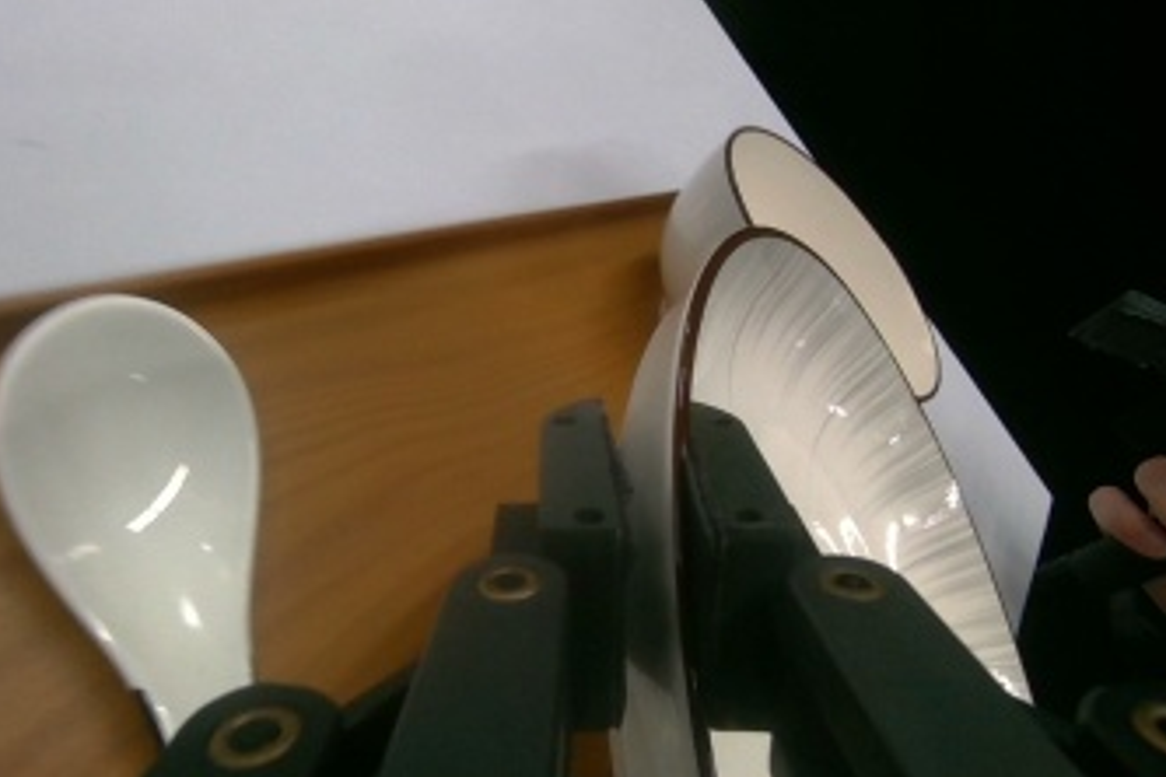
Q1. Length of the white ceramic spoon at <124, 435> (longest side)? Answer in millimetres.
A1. 65 millimetres

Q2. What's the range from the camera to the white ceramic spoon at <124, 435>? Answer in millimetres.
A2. 136 millimetres

